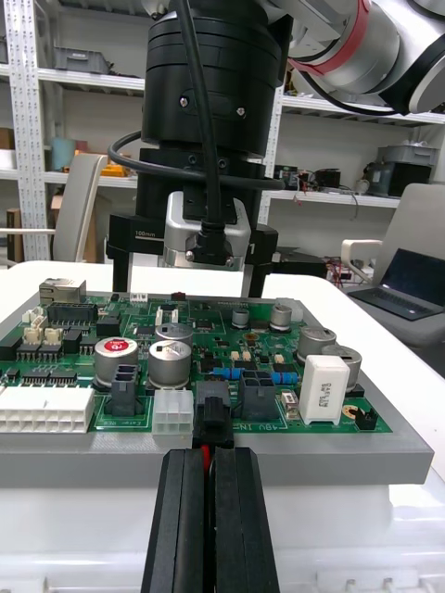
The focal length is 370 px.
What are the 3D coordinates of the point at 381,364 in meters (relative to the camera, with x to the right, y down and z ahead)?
(0.225, 0.097, 0.503)

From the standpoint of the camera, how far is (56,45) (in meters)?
2.390

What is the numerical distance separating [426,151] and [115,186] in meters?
2.082

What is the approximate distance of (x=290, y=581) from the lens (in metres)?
0.137

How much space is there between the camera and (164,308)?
0.242 meters

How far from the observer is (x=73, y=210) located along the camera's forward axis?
3.538 ft

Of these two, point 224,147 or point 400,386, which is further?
point 400,386

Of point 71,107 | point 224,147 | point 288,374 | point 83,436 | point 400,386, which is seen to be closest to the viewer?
point 83,436

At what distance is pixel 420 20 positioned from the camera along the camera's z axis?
324 mm

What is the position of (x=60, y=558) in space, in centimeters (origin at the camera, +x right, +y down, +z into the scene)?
(-5.8, 9.6, 13.1)

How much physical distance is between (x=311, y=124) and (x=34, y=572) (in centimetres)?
304.9

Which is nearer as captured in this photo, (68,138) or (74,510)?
(74,510)

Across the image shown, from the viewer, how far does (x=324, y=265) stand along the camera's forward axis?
2552 mm

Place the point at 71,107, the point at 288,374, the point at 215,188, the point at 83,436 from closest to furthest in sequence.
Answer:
the point at 83,436 < the point at 215,188 < the point at 288,374 < the point at 71,107

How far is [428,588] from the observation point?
0.470ft

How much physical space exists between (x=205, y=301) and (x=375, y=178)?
2.784 m

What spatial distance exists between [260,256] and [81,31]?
2924 mm

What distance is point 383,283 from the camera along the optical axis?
5.521ft

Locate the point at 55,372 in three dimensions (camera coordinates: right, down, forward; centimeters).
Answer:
(-7.3, 3.5, 16.1)

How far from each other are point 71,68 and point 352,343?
2.252 m

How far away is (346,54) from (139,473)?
1.103 ft

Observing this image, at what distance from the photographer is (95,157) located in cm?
98.6

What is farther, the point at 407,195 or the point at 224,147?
the point at 407,195
